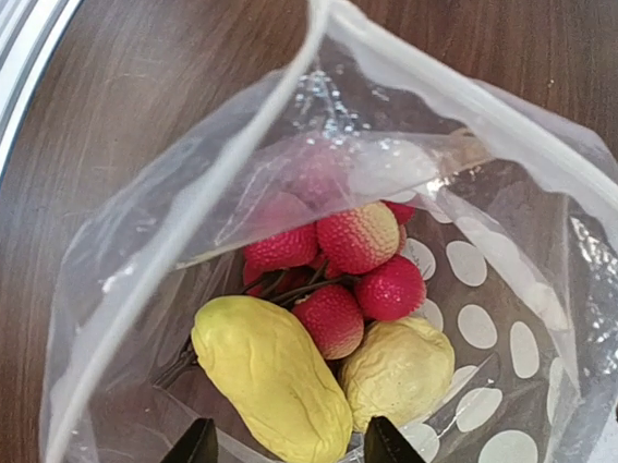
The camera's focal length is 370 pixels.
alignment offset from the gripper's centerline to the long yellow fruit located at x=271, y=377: left: 0.8 cm / down: 2.7 cm
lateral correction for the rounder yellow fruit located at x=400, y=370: right
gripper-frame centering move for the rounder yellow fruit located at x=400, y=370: right: 6.1 cm / down: 5.4 cm
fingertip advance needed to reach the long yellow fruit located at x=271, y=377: 5.1 cm
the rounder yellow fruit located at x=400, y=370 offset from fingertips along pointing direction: 8.0 cm
